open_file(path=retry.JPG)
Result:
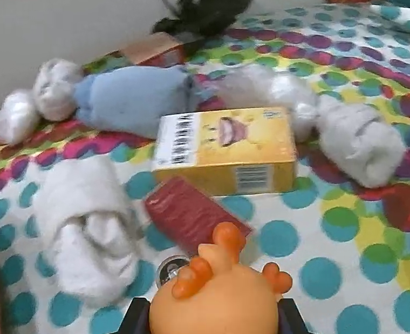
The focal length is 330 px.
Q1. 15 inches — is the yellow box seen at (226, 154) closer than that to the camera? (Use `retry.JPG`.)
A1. Yes.

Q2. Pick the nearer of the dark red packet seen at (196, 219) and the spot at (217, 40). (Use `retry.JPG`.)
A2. dark red packet seen at (196, 219)

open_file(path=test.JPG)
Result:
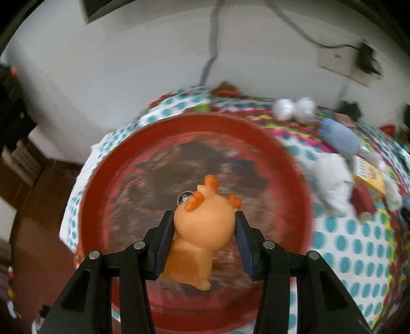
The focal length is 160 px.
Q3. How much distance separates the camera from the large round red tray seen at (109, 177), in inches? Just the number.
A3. 9.7

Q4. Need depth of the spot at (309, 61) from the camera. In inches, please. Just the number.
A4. 9.0

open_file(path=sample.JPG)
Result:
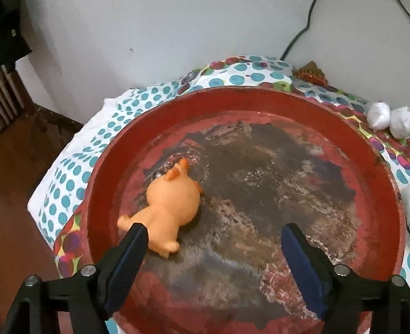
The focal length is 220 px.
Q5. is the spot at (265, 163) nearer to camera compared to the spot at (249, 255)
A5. No.

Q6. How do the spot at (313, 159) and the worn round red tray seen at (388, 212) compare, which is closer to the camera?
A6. worn round red tray seen at (388, 212)

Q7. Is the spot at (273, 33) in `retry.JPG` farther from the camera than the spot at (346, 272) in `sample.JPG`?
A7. Yes.

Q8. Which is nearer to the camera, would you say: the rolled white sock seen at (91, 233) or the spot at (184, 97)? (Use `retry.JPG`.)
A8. rolled white sock seen at (91, 233)

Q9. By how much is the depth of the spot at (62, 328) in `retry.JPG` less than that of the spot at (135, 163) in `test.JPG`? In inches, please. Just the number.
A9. 3.9

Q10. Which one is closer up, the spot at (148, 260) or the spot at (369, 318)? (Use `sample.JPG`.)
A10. spot at (369, 318)

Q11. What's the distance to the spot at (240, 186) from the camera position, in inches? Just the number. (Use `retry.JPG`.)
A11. 8.1

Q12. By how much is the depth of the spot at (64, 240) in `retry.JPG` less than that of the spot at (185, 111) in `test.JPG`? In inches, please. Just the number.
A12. 5.8

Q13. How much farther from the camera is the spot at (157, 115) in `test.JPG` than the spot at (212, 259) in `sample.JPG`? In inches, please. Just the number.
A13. 5.2

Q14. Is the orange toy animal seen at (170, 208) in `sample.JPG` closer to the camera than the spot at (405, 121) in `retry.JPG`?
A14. Yes.

